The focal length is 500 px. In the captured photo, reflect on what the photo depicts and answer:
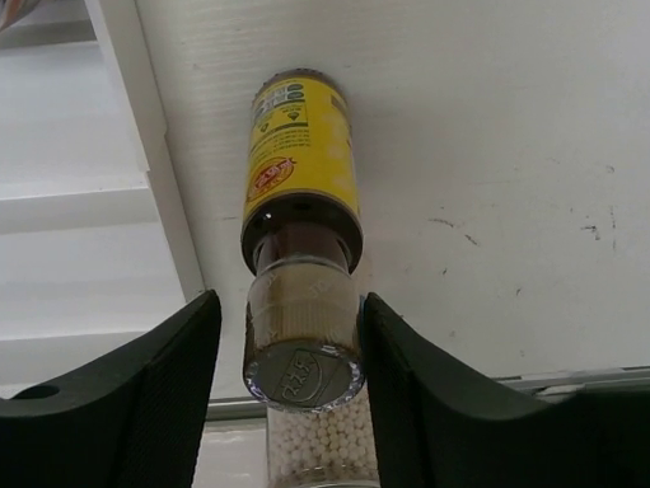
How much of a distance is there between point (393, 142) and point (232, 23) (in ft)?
0.298

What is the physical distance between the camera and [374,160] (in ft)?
0.810

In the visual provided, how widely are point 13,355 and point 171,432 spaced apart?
26.7cm

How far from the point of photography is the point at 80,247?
0.266 meters

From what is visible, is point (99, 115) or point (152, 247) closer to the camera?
point (99, 115)

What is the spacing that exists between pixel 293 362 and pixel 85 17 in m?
0.169

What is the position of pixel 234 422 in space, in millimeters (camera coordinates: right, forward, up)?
(-70, 380, -138)

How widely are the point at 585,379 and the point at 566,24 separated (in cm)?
26.4

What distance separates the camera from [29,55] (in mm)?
203

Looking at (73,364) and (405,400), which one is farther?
(73,364)

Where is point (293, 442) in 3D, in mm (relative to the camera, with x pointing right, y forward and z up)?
(-12, 184, -74)

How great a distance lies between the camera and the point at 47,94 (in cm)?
21.4

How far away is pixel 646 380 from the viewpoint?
36.8cm

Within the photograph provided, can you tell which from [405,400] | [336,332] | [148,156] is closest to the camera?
[405,400]

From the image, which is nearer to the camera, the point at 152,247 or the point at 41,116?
the point at 41,116

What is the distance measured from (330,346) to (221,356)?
23.8 centimetres

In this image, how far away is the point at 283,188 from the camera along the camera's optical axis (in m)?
0.148

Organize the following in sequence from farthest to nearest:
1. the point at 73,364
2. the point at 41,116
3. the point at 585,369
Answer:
the point at 585,369 → the point at 73,364 → the point at 41,116

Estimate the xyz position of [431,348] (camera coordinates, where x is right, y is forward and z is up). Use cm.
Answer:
(2.2, 10.1, -2.1)

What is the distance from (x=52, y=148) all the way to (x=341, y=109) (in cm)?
13.7

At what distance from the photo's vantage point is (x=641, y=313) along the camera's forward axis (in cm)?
32.3

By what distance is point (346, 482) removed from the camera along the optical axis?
16.7cm

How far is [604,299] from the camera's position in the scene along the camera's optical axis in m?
0.314
